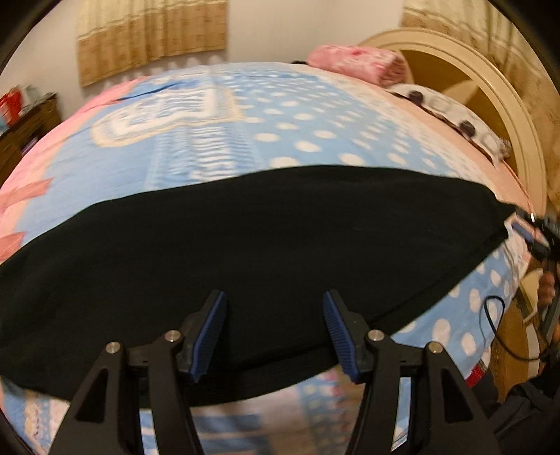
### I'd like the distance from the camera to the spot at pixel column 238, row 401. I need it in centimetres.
~10.1 cm.

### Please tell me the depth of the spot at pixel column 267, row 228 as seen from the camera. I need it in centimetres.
~15.6 cm.

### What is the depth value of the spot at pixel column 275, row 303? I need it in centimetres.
~12.5 cm.

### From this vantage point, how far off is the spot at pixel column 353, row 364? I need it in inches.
~2.5 in.

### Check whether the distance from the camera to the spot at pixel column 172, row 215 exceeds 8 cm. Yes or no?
Yes.

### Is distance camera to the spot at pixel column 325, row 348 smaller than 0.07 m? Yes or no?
No.

